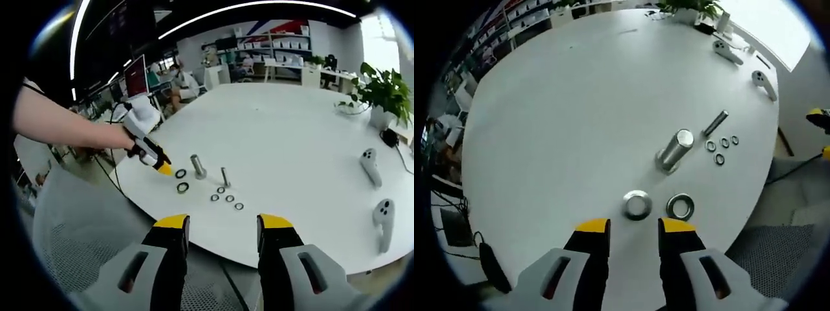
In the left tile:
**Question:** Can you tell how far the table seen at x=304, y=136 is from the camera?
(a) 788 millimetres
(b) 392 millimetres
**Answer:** b

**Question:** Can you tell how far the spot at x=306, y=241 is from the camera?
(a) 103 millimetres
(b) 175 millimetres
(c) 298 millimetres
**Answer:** b

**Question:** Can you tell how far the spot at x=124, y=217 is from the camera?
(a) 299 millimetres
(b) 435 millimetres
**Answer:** a

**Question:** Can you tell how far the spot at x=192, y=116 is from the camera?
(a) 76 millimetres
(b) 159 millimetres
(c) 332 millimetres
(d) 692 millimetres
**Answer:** d

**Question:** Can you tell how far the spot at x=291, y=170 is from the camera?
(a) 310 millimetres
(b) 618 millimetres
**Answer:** a

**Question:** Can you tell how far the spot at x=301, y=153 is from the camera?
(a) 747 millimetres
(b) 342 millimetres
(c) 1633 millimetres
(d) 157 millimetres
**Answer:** b

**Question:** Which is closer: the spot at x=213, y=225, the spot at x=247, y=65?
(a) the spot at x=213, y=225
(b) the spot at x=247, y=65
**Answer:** a

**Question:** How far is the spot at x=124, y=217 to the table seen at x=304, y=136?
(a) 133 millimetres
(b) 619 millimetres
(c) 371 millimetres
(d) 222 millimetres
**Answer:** b

